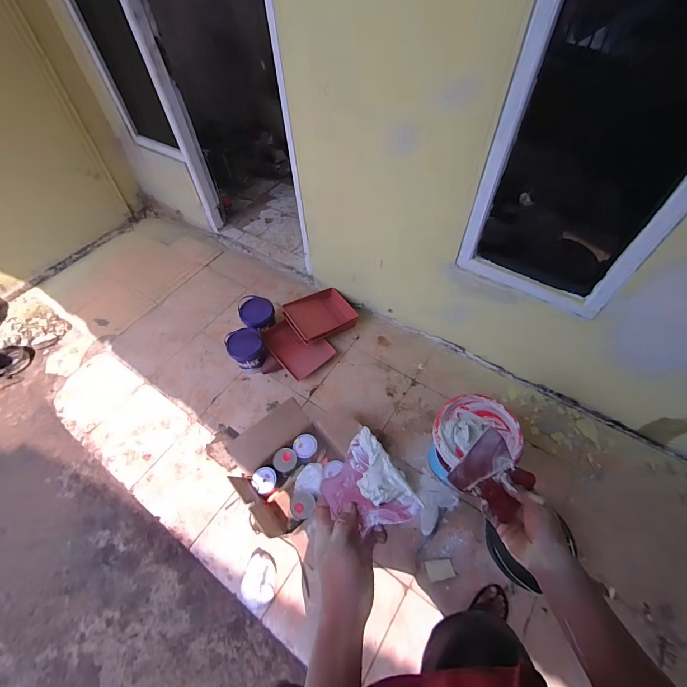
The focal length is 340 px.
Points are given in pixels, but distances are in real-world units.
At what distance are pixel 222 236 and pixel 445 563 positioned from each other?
2.250m

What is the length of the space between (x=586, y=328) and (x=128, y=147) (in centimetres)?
278.2

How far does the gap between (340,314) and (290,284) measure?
49.3cm

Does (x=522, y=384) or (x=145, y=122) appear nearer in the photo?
(x=522, y=384)

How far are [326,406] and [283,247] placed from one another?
3.669 feet

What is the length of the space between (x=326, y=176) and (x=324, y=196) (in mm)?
101

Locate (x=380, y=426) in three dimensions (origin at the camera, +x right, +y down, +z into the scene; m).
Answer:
(0.177, 0.396, 1.643)

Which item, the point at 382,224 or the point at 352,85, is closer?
the point at 352,85

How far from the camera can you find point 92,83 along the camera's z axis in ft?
6.541

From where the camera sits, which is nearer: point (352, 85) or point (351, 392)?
point (352, 85)

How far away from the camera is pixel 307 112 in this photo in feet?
4.492

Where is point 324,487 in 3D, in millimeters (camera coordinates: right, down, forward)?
(-27, 206, 494)

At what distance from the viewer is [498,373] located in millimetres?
1774

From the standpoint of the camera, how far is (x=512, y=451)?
48.85 inches

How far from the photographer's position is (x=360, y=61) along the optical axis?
118.7 cm

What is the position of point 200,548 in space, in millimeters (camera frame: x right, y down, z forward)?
(-597, 856, 1438)

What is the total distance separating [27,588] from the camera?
1410 millimetres

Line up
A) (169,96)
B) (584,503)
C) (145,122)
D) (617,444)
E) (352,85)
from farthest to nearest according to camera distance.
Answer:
(145,122) → (169,96) → (617,444) → (584,503) → (352,85)

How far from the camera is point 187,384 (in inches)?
71.94

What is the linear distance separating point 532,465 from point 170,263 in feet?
7.843

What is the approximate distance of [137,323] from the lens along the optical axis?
6.972 feet

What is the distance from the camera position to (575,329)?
149.0cm

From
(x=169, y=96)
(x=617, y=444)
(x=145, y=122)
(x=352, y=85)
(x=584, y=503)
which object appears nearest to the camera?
(x=352, y=85)
